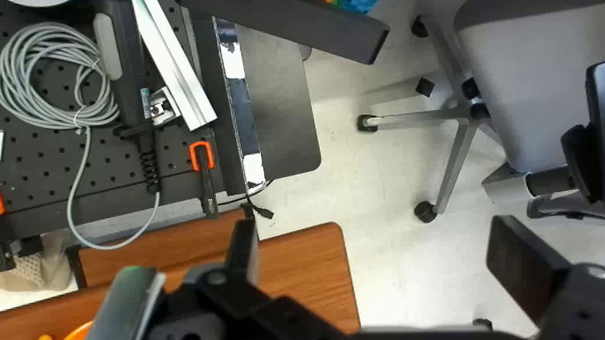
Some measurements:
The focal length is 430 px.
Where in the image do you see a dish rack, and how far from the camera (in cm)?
This photo doesn't show any dish rack.
depth of the spot at pixel (390, 280)
Tell me briefly.
Estimated at 141.7 cm.
Find a black pegboard bench and give the pixel.
(69, 173)
